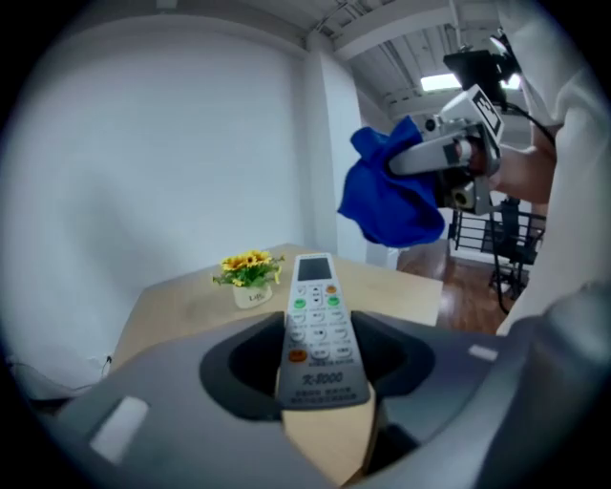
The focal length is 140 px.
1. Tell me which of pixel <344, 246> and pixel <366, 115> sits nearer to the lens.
Pixel <344, 246> is closer to the camera.
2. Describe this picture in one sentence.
A gripper holds a white K-8000 remote control near a light wooden table with a small pot of yellow flowers, while a second gripper device on the right holds something blue.
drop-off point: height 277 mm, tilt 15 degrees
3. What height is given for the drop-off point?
The height given for the drop-off point is 277 mm.
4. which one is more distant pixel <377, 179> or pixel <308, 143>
My answer is pixel <308, 143>.
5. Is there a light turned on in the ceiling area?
Yes, a bright light is on near the ceiling.
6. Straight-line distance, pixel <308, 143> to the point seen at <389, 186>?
They're about 120.5 cm apart.
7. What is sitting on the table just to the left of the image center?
It is a small white pot of yellow flowers with green leaves.
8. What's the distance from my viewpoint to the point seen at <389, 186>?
That's 13.3 cm.
